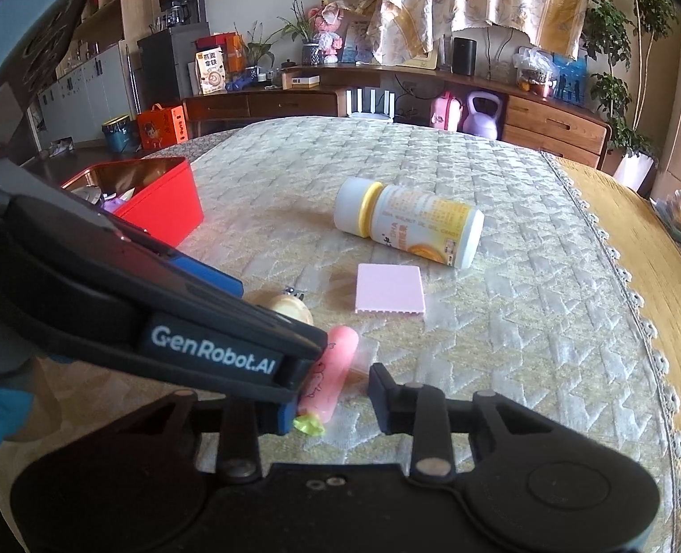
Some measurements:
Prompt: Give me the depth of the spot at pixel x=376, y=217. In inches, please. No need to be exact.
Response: 9 in

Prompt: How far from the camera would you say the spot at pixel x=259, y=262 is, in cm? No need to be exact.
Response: 24 cm

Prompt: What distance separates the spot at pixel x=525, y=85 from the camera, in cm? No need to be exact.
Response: 123 cm

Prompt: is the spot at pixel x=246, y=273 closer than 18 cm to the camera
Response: nope

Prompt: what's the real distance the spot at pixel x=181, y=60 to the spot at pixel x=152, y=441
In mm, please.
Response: 2494 mm

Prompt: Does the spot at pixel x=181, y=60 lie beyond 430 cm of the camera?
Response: nope

